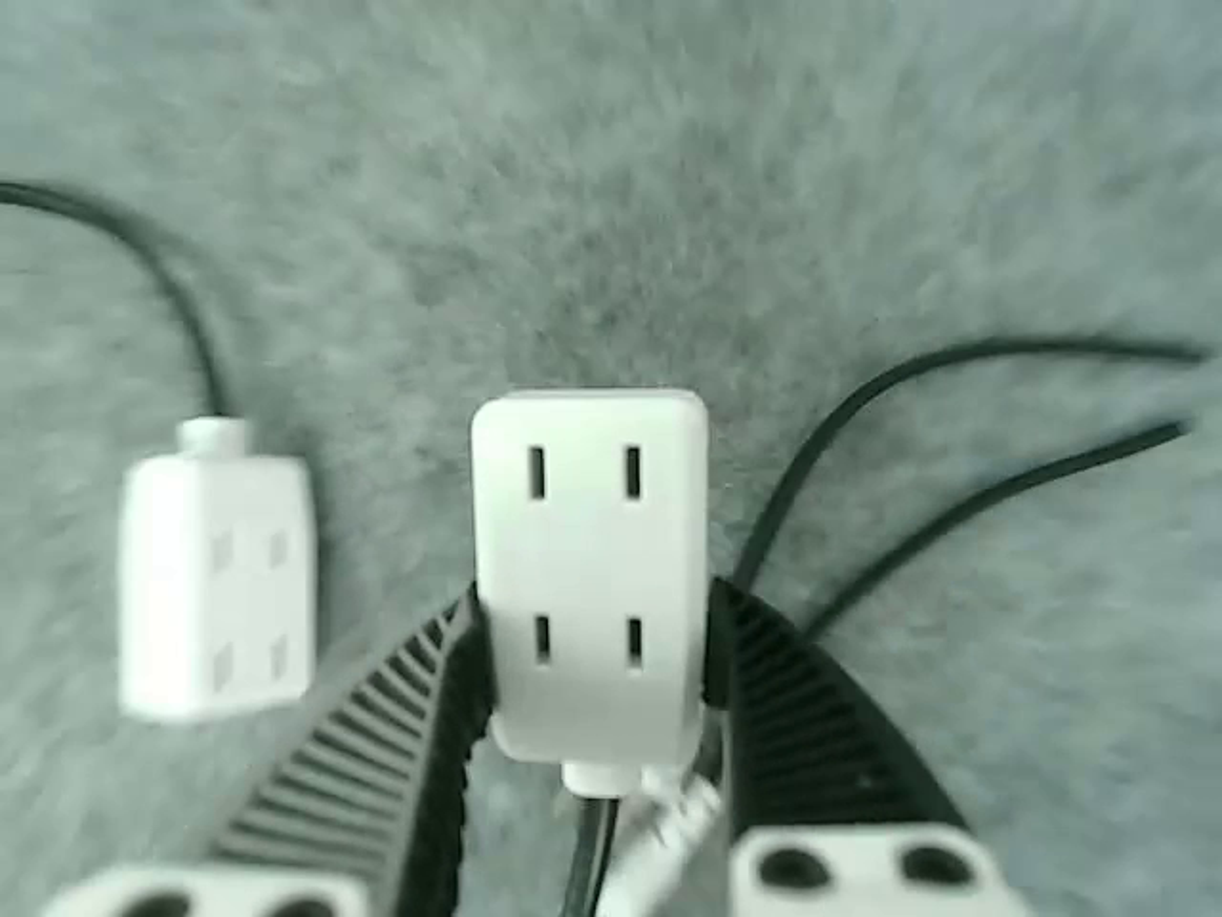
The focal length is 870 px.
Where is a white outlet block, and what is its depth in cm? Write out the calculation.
Location: (589, 547)
Endpoints: (589, 391), (593, 765)
Span in the image = √((593 − 589)² + (765 − 391)²) = 374 px
True span ≈ 5.2 cm
Depth = focal length × true span ÷ span in the image = 870 × 5.2 ÷ 374 = 12.1 cm
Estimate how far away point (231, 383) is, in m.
0.179
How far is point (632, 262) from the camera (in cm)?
17.4
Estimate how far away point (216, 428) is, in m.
0.165
